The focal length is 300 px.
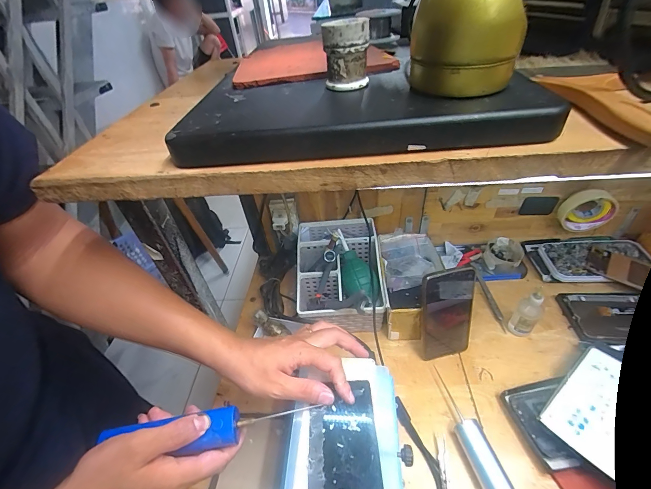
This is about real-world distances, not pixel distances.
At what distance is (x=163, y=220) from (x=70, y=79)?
0.830 metres

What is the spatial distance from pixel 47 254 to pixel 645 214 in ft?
2.970

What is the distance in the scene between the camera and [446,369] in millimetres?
479

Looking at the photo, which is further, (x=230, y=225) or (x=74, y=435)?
(x=230, y=225)

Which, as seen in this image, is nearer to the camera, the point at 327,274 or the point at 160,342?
the point at 160,342

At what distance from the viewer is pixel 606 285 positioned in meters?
0.532

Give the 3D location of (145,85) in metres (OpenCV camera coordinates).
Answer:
(-1.214, -1.070, 2.042)

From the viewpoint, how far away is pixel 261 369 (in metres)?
0.326

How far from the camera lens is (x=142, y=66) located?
200.5cm

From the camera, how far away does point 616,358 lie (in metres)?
0.431

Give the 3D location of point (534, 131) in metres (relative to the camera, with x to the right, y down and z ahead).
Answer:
(0.126, -0.068, 0.183)

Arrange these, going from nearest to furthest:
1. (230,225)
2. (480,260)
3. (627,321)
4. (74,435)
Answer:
1. (74,435)
2. (627,321)
3. (480,260)
4. (230,225)

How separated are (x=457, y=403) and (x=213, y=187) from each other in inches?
17.71

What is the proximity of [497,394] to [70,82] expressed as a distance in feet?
3.956

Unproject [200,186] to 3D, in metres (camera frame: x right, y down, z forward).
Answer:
(-0.086, -0.040, 0.209)

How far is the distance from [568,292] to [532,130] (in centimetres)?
50.5

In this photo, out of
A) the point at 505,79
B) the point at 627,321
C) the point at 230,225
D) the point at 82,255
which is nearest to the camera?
the point at 505,79

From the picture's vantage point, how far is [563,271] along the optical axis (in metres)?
0.560

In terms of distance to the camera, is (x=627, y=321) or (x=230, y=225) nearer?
(x=627, y=321)

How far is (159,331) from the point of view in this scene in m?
0.331

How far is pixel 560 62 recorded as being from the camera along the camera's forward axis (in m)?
0.255

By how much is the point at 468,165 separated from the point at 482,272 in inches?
19.14

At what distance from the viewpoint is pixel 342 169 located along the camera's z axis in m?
0.196
